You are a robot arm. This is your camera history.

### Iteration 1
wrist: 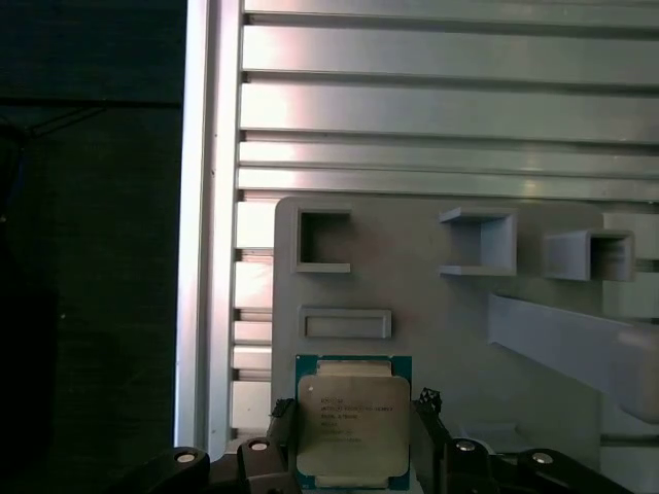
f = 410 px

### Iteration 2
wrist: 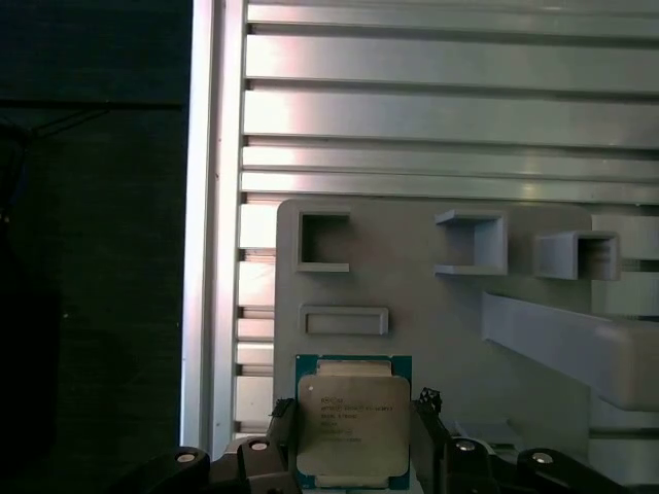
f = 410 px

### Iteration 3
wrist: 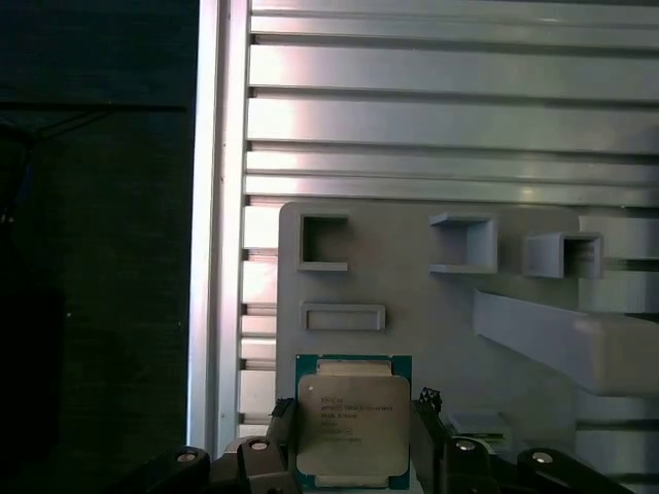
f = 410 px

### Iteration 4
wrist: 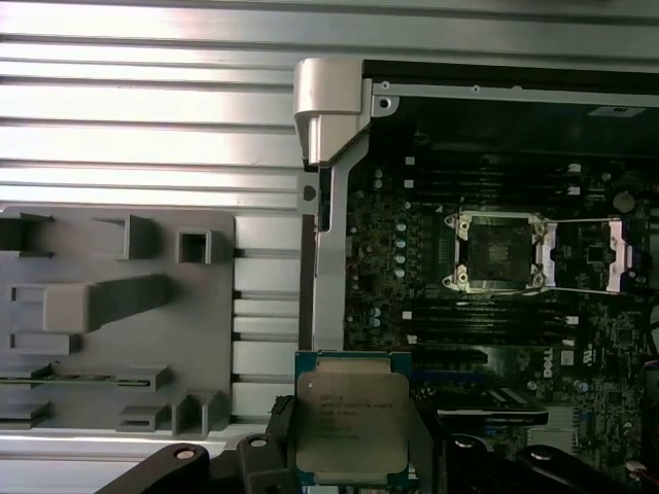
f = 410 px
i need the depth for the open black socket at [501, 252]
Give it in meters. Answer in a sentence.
Measured from the camera, the open black socket at [501, 252] is 0.37m away.
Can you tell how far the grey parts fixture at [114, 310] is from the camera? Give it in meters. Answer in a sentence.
The image puts the grey parts fixture at [114, 310] at a depth of 0.28m.
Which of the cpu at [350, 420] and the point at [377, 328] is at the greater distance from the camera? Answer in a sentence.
As for the cpu at [350, 420] and the point at [377, 328], the farther away is the point at [377, 328].
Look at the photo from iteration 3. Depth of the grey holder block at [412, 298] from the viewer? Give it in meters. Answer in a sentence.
The image puts the grey holder block at [412, 298] at a depth of 0.29m.
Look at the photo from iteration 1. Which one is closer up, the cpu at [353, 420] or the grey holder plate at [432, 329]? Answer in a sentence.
Between the cpu at [353, 420] and the grey holder plate at [432, 329], the one that comes first in depth is the cpu.
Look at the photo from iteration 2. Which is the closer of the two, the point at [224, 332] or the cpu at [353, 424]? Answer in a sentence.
Between the point at [224, 332] and the cpu at [353, 424], the one that comes first in depth is the cpu at [353, 424].
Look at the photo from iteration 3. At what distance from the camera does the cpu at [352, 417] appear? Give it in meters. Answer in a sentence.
The cpu at [352, 417] lies at roughly 0.15m from the camera.
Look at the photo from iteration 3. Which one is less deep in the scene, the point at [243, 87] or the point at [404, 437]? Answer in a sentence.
For the point at [243, 87] versus the point at [404, 437], closer to the camera is the point at [404, 437].
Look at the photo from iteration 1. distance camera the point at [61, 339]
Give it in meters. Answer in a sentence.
The range from the camera to the point at [61, 339] is 1.09m.
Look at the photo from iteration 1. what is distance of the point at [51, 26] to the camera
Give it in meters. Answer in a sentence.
The point at [51, 26] is at a depth of 1.11m.
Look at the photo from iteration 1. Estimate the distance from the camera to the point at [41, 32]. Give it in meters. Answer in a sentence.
From where the picture was taken, the point at [41, 32] is about 1.11m away.
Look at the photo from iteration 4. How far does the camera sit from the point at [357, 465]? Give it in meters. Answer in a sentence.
The point at [357, 465] has a depth from the camera of 0.15m.
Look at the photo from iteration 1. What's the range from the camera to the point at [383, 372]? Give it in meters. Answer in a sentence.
Seen from the camera, the point at [383, 372] lies at a depth of 0.15m.
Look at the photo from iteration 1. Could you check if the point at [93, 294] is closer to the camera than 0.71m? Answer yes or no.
No
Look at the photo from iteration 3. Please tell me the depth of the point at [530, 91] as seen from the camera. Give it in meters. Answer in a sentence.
The image puts the point at [530, 91] at a depth of 0.30m.
